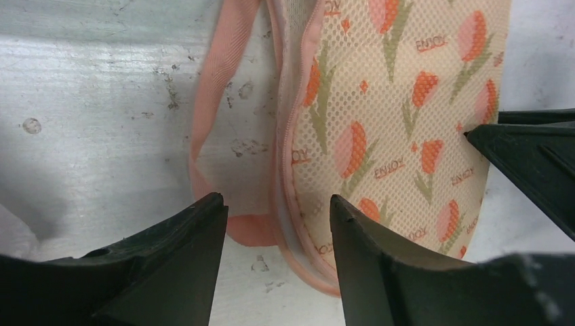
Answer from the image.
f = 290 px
What's the distance to the spot at (70, 274) from the camera position? Use cm.
4.5 cm
Report the depth value at the spot at (555, 286). Use cm.
3.1 cm
The spot at (110, 36) vs the spot at (349, 297), which is nearer the lens?
the spot at (349, 297)
which one closer to camera, the spot at (476, 257) or the spot at (41, 140)?
the spot at (41, 140)
